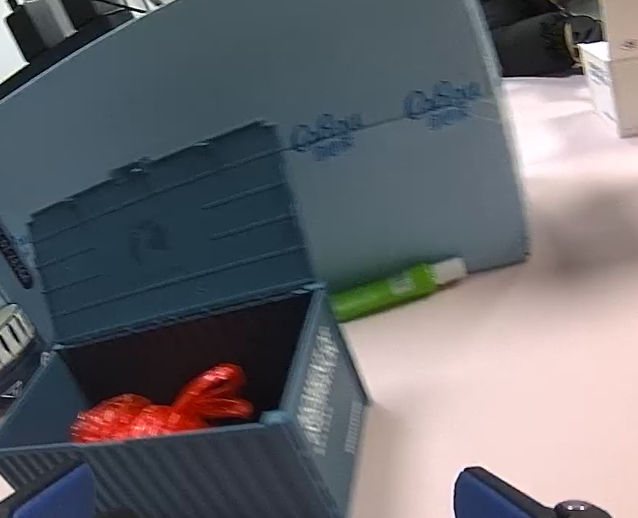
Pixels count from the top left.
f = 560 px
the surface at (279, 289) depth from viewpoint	32 cm
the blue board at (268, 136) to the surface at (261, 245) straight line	6 cm
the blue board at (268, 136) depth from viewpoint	32 cm
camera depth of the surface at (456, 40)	35 cm
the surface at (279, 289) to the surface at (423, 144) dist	16 cm
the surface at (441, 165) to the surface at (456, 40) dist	9 cm
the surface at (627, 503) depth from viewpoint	22 cm
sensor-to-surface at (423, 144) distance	40 cm
